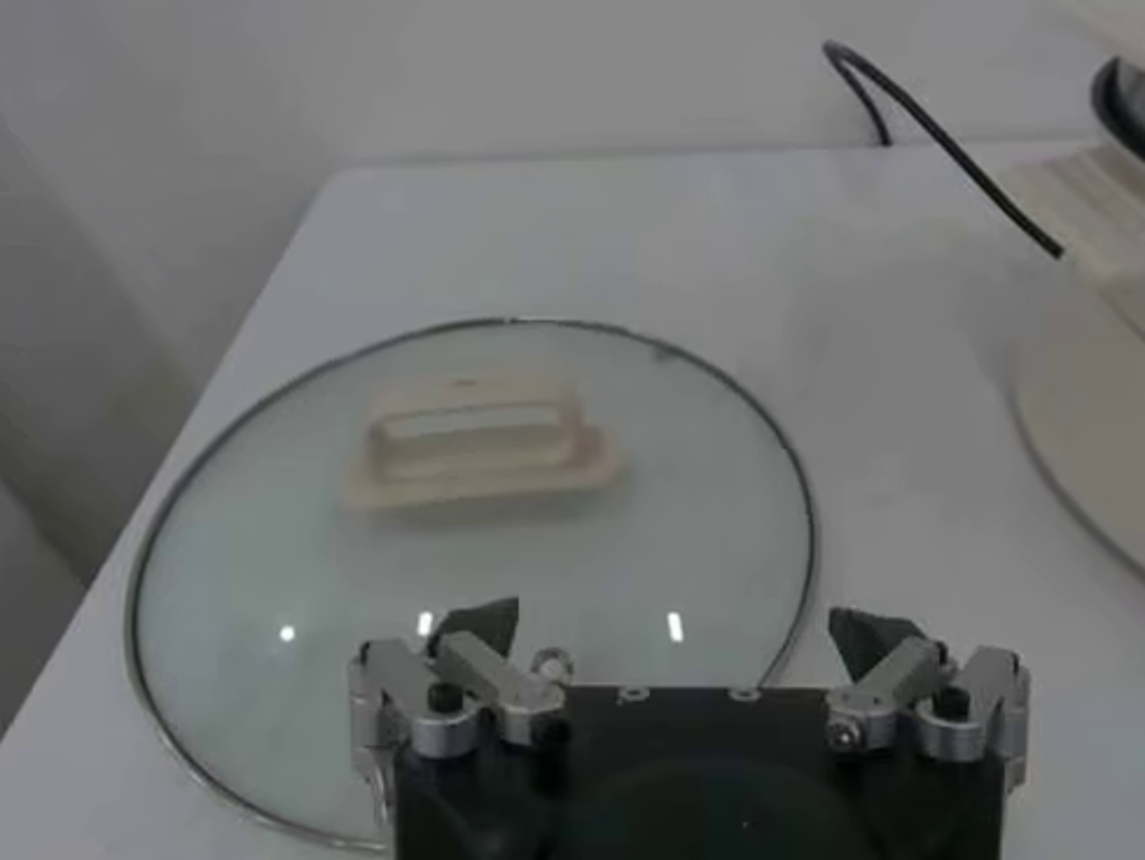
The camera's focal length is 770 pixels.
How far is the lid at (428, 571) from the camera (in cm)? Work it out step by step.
Physical size ≈ 27.7 cm
Edge pixels: (139, 693), (774, 426)
Size in the image = √((774 − 139)² + (693 − 426)²) = 689 px
Distance = focal length × physical size / size in the image = 770 × 27.7 / 689 = 31.0 cm
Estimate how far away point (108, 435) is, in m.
0.739
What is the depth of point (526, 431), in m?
0.303
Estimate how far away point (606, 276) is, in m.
0.473
